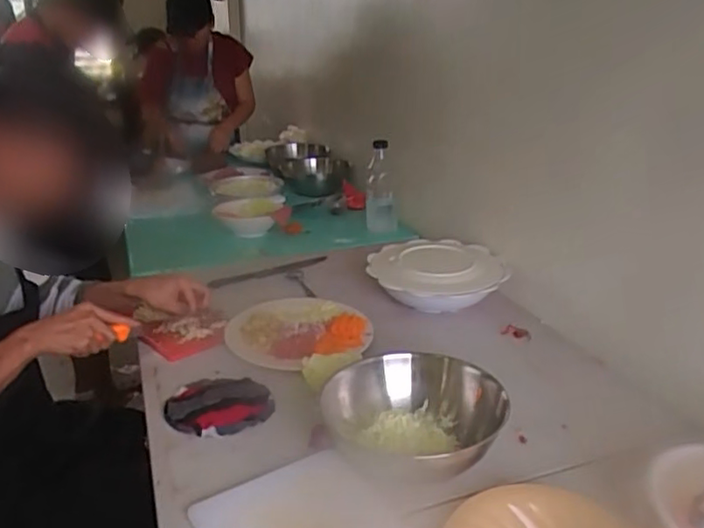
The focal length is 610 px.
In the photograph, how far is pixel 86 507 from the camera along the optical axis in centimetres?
102.9

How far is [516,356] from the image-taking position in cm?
110.9

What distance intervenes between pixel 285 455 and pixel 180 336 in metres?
0.374

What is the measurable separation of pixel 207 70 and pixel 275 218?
74.9 centimetres

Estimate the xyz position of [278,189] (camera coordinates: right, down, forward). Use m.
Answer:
(-0.224, -0.228, 1.868)

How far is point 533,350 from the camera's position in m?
1.106

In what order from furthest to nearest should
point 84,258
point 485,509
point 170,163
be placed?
point 170,163
point 84,258
point 485,509

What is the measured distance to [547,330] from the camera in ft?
3.828

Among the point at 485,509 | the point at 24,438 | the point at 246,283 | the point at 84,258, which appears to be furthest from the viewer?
the point at 246,283

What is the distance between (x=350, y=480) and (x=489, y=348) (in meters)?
0.472

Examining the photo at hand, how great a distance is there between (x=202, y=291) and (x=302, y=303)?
0.631ft

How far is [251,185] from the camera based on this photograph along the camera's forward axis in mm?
1866

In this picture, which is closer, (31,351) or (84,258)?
(31,351)

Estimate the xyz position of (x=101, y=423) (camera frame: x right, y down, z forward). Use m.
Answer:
(-0.462, 0.294, 1.127)

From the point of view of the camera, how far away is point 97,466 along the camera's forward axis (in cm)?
103.0

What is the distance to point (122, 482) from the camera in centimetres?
103.2

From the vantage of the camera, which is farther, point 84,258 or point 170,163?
point 170,163

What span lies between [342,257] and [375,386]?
22.36 inches

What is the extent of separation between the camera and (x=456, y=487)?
736 mm

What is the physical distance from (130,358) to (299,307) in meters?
1.161

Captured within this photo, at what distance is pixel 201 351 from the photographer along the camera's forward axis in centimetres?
104.8

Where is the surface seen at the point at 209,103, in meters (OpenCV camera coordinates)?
(-0.508, -0.571, 2.181)

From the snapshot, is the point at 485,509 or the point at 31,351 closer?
the point at 485,509
